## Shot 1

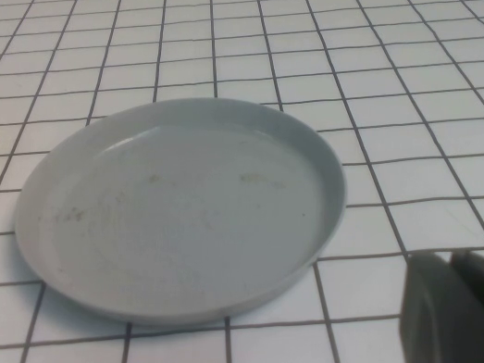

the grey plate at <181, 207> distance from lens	335mm
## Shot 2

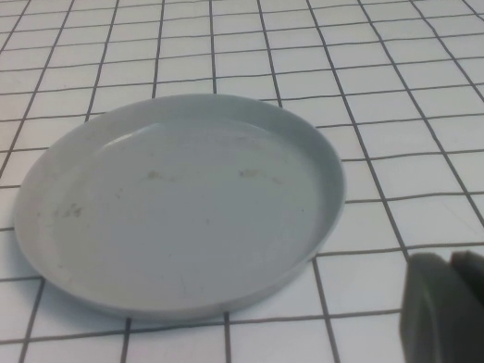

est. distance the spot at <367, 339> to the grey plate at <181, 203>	136mm
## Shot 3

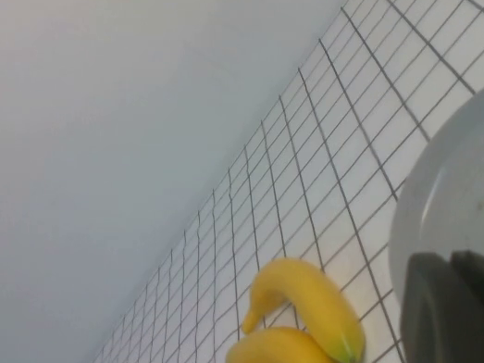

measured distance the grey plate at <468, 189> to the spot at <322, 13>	423mm
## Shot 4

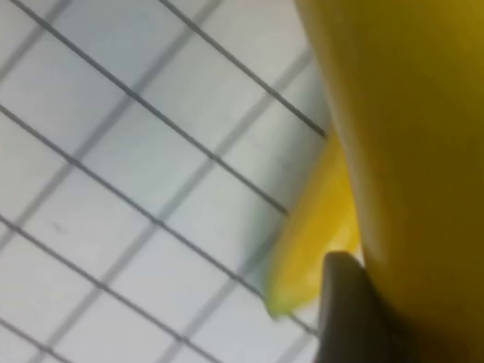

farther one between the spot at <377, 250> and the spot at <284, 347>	The spot at <284, 347>
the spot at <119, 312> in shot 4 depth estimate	258mm
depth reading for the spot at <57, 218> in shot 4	249mm
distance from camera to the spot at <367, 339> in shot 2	258mm
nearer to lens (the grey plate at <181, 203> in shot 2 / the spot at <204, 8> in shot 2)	The grey plate at <181, 203> in shot 2
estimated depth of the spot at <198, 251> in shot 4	260mm
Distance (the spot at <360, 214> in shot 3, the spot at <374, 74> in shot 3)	170mm
